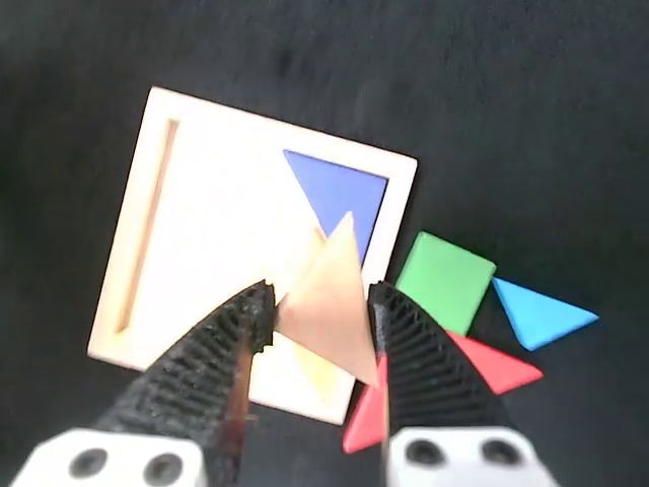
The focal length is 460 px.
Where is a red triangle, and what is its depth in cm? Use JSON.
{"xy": [497, 368], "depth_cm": 20.8}
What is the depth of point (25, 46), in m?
0.213
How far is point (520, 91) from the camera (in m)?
0.210
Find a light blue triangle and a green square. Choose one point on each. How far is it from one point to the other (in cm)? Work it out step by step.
Light blue triangle: pixel (537, 314), depth ~ 20.9 cm
Green square: pixel (445, 283), depth ~ 20.7 cm
Gap across the image ~ 4.4 cm
Depth gap = 20.9 - 20.7 = 0.2 cm
Straight-line distance = sqrt(gap across the image**2 + depth gap**2) = sqrt(4.4**2 + 0.2**2) = 4.4 cm
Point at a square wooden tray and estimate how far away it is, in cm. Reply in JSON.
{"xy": [133, 255], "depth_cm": 21.1}
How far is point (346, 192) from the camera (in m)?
0.209
